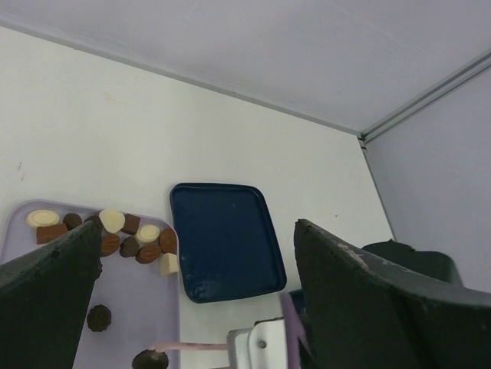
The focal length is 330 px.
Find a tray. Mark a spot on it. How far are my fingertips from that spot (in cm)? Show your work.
Where the fingertips would meet: pixel (196, 227), depth: about 14.9 cm
Tray: pixel (230, 254), depth: about 52.2 cm
Ahead = object depth - fingertip depth = 52.2 - 14.9 = 37.3 cm
Right of the fingertips: about 4.9 cm
Down from the fingertips: about 8.9 cm
Total distance = sqrt(ahead^2 + right^2 + down^2) = sqrt(37.3^2 + 4.9^2 + 8.9^2) = 38.7 cm
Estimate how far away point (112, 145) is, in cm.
51.0
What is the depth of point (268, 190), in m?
0.630
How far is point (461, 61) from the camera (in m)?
0.718
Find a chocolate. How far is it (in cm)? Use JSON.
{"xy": [129, 250], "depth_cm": 43.4}
